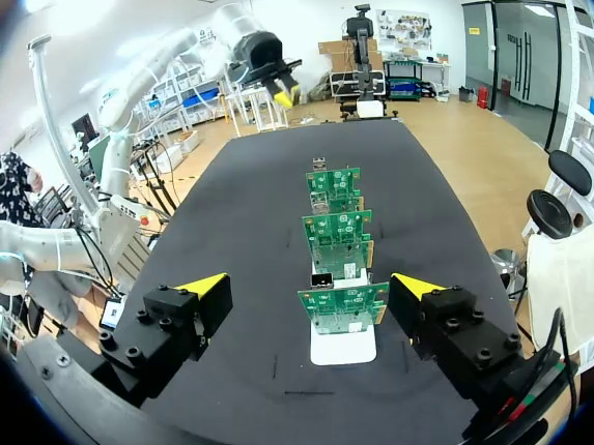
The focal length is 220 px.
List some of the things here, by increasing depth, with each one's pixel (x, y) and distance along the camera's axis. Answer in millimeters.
1. green circuit board: [349, 309], 165 mm
2. white plastic stand: [326, 350], 219 mm
3. green circuit board: [339, 245], 228 mm
4. green circuit board: [331, 191], 276 mm
5. cardboard box: [341, 47], 2773 mm
6. cardboard box: [340, 63], 2955 mm
7. white storage rack: [172, 90], 3562 mm

